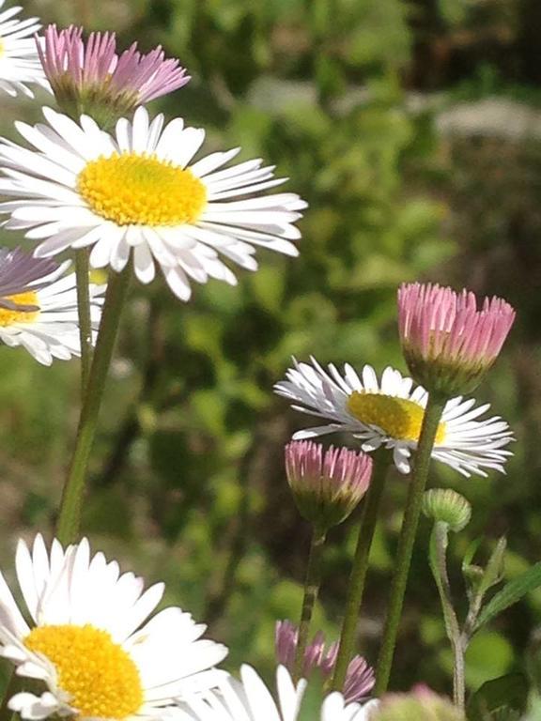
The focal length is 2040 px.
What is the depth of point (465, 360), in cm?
14.2
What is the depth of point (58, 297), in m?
0.176
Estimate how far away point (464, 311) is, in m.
0.140
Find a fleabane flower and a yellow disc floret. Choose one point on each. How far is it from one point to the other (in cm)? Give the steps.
Fleabane flower: pixel (394, 417), depth ~ 15.9 cm
Yellow disc floret: pixel (142, 191), depth ~ 15.1 cm
Offset across the image ~ 2.6 cm
Depth offset = 15.9 - 15.1 = 0.8 cm
Total distance = sqrt(offset across the image**2 + depth offset**2) = sqrt(2.6**2 + 0.8**2) = 2.7 cm
